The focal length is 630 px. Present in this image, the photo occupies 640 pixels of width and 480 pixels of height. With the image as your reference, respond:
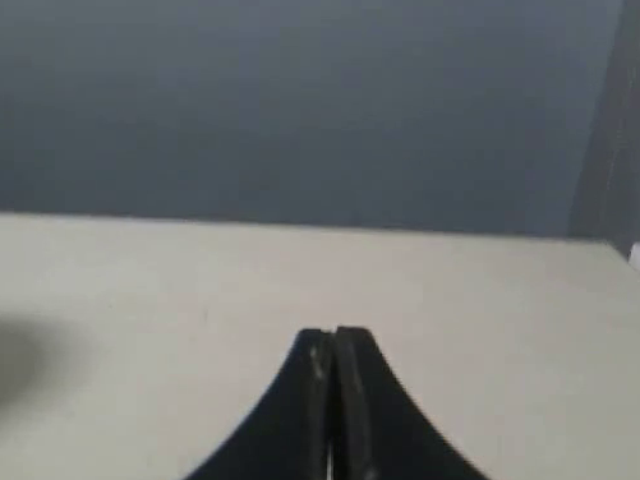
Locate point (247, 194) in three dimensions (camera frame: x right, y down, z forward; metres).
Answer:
(-0.110, -0.069, 0.955)

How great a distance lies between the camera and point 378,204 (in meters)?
0.978

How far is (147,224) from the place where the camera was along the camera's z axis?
706mm

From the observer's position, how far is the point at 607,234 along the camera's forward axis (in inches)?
40.77

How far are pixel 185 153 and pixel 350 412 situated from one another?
2.862ft

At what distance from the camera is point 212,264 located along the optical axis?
0.628 meters

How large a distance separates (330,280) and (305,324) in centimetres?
8.1

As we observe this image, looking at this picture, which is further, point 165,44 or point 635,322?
point 165,44

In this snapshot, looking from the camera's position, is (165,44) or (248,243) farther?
(165,44)

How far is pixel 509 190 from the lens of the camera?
0.989 m

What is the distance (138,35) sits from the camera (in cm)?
86.0

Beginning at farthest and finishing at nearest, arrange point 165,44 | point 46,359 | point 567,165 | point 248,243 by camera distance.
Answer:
1. point 567,165
2. point 165,44
3. point 248,243
4. point 46,359

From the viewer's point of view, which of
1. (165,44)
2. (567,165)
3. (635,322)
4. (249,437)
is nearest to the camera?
(249,437)

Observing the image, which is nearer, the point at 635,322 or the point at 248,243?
the point at 635,322

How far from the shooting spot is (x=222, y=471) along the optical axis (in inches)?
2.87

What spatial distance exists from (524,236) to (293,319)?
59.7 centimetres

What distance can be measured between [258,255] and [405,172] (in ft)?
1.269

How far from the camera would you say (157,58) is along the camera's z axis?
0.872 m

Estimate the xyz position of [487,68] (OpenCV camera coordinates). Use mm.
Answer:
(245, -252, 905)

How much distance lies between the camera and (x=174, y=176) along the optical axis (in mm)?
936

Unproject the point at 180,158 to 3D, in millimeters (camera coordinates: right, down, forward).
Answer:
(-204, -119, 926)

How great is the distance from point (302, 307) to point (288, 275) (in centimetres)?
5.8

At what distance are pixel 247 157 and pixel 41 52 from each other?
0.309 meters
